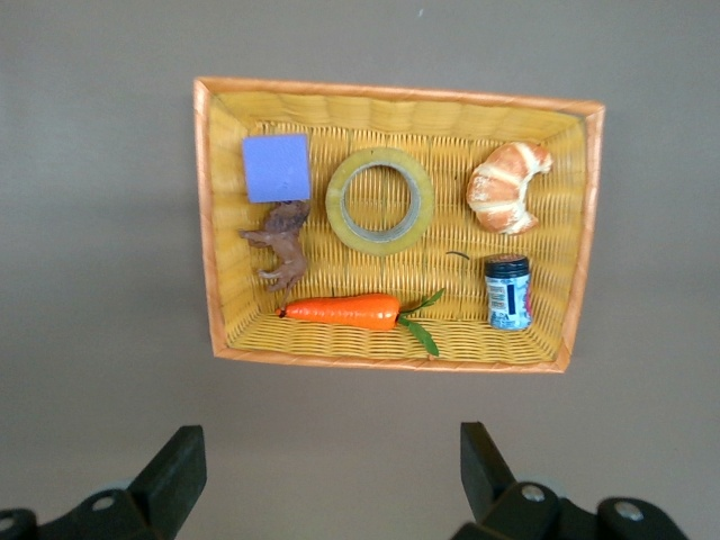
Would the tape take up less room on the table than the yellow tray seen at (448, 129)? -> yes
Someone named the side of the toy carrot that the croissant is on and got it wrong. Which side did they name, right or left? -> left
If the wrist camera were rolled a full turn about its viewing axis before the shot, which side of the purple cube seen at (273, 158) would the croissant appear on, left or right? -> right
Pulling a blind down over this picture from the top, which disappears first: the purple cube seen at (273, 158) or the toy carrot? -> the purple cube
